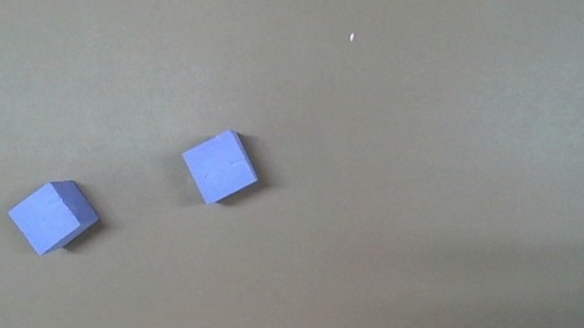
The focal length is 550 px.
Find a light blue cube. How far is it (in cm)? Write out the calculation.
Position in the image: (56, 213)
Edges: (24, 236), (82, 195)
Apparent span = sqrt((82 - 24)^2 + (236 - 195)^2) = 71 px
Actual span ≈ 7.7 cm
Depth = focal length * actual span / apparent span = 550 * 7.7 / 71 = 59.6 cm
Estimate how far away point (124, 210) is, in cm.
65.6
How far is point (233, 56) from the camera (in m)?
0.636
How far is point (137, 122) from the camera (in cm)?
64.6
